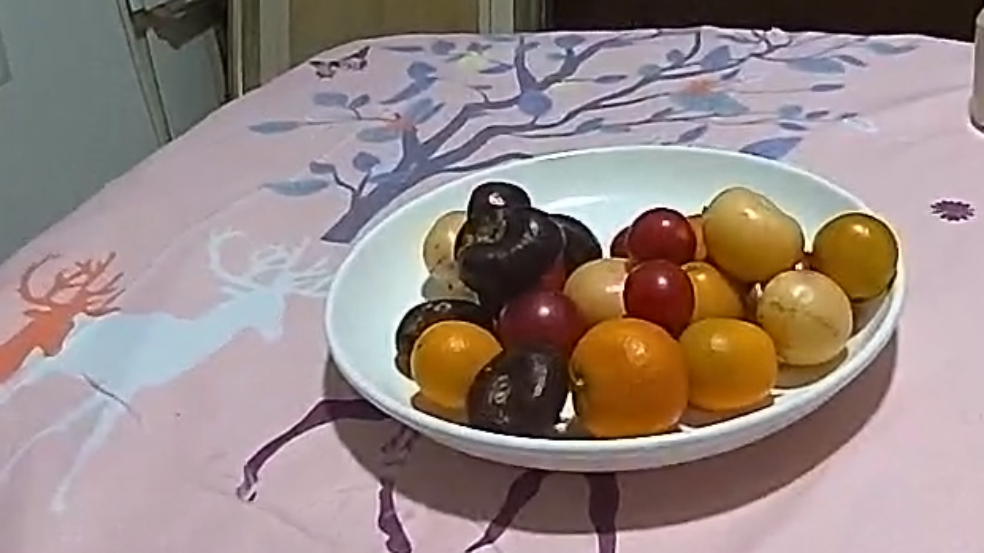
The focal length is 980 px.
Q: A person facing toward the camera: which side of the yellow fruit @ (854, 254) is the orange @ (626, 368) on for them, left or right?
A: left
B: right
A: B
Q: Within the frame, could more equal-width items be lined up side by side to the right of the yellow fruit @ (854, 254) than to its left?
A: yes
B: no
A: B
